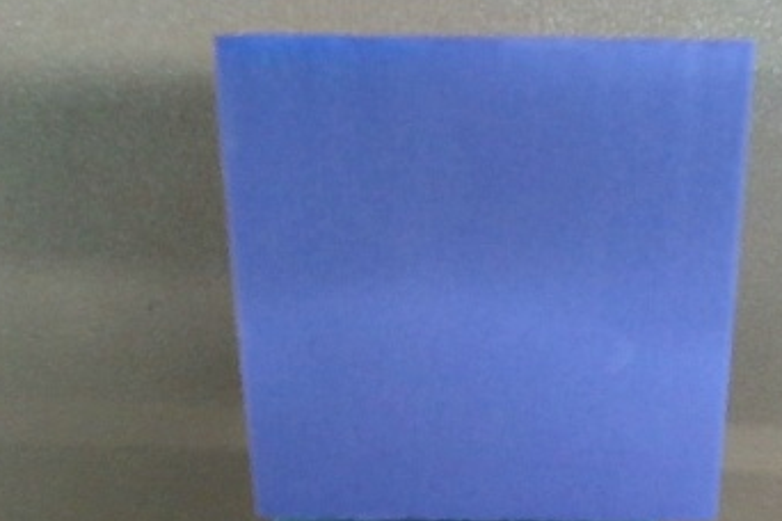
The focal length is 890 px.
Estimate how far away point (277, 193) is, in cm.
9.5
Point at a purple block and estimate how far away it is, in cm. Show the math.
Pixel: (483, 229)
Opposite edges: (233, 275), (734, 282)
Apparent size = sqrt((734 - 233)^2 + (282 - 275)^2) = 501 px
Real size: about 5.6 cm
Distance from the camera = focal length * real size / apparent size = 890 * 5.6 / 501 = 9.9 cm
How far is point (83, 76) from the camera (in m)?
0.151
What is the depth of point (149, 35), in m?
0.149
